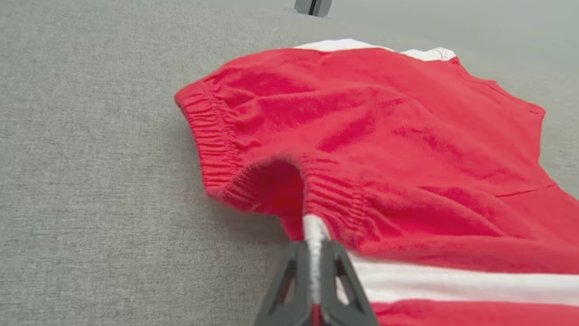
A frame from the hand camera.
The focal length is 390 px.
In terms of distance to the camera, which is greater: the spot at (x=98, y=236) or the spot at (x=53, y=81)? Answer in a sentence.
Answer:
Of the spot at (x=98, y=236) and the spot at (x=53, y=81), the one with the larger depth is the spot at (x=53, y=81).
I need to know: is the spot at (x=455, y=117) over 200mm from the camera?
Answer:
Yes
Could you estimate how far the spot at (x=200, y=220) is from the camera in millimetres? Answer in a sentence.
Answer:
The range from the camera to the spot at (x=200, y=220) is 199mm.
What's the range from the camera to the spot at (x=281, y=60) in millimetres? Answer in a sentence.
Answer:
The spot at (x=281, y=60) lies at roughly 298mm from the camera.
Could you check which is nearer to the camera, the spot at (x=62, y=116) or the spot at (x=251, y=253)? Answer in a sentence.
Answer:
Comparing the spot at (x=62, y=116) with the spot at (x=251, y=253), the nearer to the camera is the spot at (x=251, y=253).
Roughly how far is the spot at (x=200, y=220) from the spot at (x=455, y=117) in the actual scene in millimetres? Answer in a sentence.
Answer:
A straight line from the spot at (x=200, y=220) to the spot at (x=455, y=117) would be 222mm long.
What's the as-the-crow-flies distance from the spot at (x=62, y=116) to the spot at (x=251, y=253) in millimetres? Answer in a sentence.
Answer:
The actual distance between the spot at (x=62, y=116) and the spot at (x=251, y=253) is close to 132mm.
